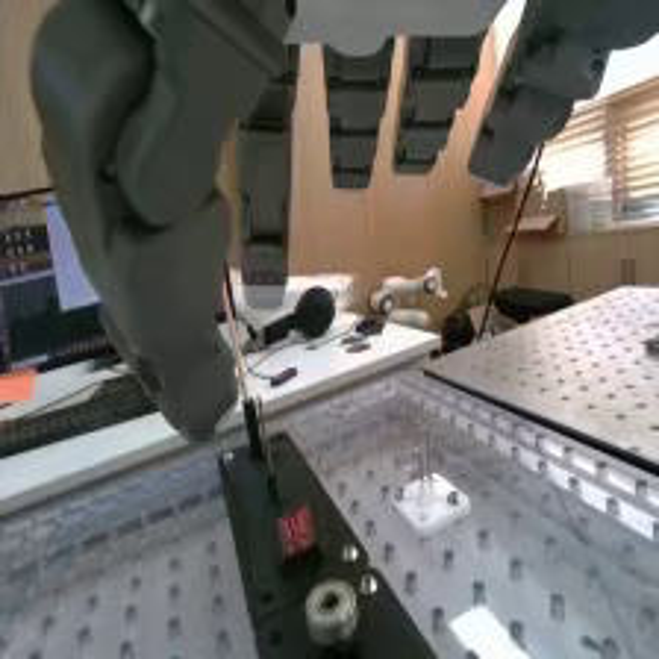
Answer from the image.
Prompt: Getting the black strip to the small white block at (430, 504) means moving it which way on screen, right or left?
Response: left

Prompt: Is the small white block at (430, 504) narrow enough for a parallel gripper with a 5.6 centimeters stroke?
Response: yes

